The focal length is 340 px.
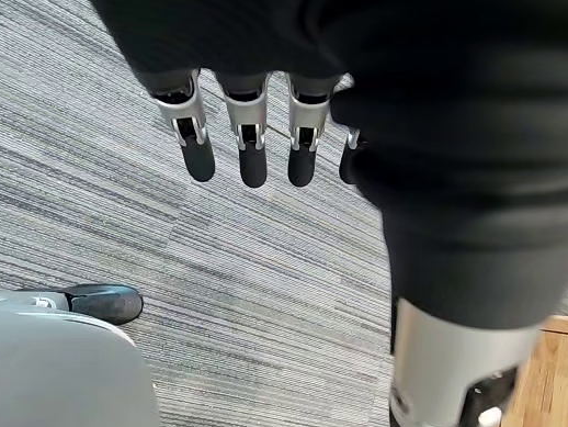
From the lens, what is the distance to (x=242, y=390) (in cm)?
60.3

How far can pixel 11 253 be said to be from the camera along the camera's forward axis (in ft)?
1.63

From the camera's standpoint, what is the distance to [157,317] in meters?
0.56

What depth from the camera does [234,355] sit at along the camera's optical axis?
23.83 inches

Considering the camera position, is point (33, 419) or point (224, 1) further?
point (33, 419)

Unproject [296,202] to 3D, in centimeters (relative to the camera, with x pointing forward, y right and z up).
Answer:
(69.6, 2.5, 2.0)

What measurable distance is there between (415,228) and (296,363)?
67.5 centimetres

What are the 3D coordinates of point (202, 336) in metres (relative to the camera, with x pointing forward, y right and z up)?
(0.585, -0.143, -0.216)

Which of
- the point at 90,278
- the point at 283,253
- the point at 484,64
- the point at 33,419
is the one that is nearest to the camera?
the point at 484,64

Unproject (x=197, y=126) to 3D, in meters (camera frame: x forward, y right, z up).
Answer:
(0.149, -0.036, 0.035)

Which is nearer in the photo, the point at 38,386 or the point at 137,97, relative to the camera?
the point at 38,386

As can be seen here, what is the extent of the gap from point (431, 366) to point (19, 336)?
0.18m

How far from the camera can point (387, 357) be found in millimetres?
754

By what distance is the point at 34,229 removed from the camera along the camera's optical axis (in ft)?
1.68

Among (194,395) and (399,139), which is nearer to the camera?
(399,139)

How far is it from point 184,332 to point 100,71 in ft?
1.43

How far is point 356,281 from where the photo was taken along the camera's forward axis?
740 millimetres

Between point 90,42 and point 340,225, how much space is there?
536mm

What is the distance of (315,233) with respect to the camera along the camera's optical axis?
70.8 cm

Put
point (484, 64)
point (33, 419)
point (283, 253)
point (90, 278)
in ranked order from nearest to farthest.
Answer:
point (484, 64) → point (33, 419) → point (90, 278) → point (283, 253)

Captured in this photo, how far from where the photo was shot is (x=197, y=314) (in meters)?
0.59

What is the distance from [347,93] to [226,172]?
0.60 meters

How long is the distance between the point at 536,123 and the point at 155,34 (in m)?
0.07
